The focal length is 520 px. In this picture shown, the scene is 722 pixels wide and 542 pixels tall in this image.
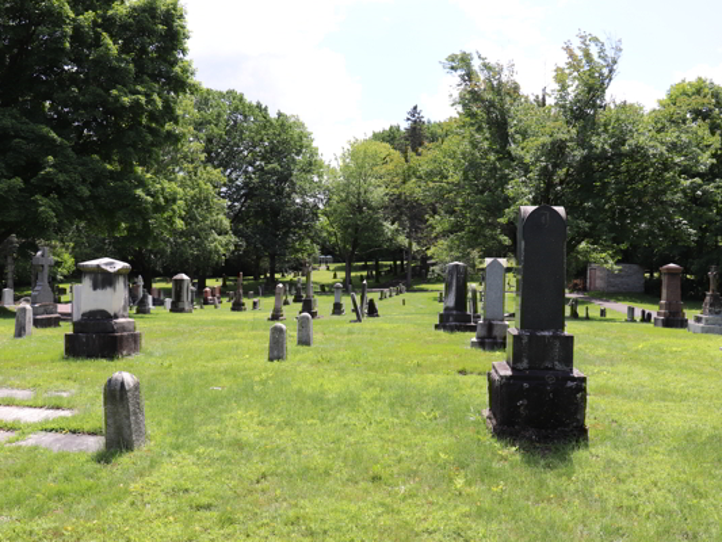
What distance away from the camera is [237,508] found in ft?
13.6

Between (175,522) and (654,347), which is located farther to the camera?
(654,347)

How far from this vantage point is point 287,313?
80.1 feet

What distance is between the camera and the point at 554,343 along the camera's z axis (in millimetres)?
5803

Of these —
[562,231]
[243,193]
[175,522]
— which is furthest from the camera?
[243,193]

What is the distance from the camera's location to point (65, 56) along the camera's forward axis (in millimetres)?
18838

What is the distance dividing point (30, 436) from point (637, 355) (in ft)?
38.8

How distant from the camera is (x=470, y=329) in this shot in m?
15.6

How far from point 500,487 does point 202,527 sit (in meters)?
2.52

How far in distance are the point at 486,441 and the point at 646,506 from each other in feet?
5.72

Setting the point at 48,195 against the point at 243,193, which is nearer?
the point at 48,195

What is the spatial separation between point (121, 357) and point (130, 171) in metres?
13.2

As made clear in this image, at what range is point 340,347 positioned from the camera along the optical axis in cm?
1234

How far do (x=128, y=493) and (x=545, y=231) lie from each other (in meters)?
5.02

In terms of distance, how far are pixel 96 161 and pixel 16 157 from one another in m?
2.44

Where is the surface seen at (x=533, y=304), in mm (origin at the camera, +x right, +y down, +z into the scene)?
(2020, 389, 6007)

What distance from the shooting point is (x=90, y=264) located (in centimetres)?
1049

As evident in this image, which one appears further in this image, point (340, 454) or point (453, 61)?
point (453, 61)

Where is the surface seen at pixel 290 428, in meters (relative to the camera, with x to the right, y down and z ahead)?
(-0.82, 1.84, 6.05)

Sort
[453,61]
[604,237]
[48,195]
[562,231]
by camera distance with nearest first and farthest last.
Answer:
[562,231], [48,195], [604,237], [453,61]

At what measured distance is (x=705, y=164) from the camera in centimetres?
2551

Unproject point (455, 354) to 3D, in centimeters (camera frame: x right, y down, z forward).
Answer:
(208, 183, 1127)

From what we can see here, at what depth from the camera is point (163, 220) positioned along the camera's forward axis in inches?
941
